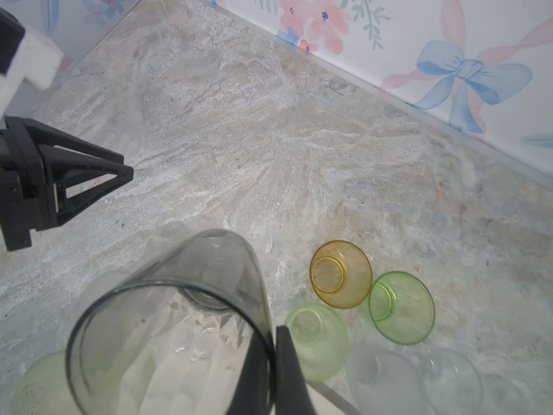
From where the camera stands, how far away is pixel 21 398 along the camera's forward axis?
8.90 inches

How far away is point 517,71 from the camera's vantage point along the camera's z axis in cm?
32.9

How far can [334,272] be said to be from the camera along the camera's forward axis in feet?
1.157

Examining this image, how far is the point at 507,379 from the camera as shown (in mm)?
319

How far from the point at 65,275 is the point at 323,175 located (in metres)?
0.434

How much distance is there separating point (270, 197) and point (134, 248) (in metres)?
0.228

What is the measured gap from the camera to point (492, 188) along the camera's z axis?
38.8cm

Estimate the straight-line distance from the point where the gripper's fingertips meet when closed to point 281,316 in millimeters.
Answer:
263

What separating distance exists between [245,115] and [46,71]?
0.297 m

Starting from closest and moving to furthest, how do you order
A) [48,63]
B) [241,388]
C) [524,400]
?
[241,388] < [48,63] < [524,400]

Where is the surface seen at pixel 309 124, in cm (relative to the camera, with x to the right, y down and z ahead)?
(5.7, -14.0, 42.0)

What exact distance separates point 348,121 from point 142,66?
0.414 meters

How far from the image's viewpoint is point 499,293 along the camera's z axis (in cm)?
34.7

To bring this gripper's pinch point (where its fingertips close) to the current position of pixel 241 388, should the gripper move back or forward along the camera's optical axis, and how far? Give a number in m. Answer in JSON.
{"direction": "back", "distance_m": 0.031}

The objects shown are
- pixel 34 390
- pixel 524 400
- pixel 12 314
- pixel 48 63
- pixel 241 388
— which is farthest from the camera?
pixel 12 314

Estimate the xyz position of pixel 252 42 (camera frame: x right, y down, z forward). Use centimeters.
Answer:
(-5.0, -31.3, 46.9)

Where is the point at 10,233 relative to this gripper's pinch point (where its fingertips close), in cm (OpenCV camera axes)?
(-18.9, -3.3, 6.8)

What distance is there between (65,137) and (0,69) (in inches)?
3.00

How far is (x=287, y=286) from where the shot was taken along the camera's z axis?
0.349 m

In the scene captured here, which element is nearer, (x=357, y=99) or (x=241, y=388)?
(x=241, y=388)

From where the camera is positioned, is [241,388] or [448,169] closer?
[241,388]

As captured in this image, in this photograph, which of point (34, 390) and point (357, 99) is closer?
point (34, 390)

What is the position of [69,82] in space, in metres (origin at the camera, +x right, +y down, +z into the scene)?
(-0.407, -0.232, 0.446)

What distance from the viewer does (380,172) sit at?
0.396 metres

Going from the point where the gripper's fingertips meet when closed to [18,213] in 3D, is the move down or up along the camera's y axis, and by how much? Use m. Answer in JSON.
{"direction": "up", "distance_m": 0.046}

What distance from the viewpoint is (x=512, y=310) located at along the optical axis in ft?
1.120

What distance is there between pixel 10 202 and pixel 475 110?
58.9 centimetres
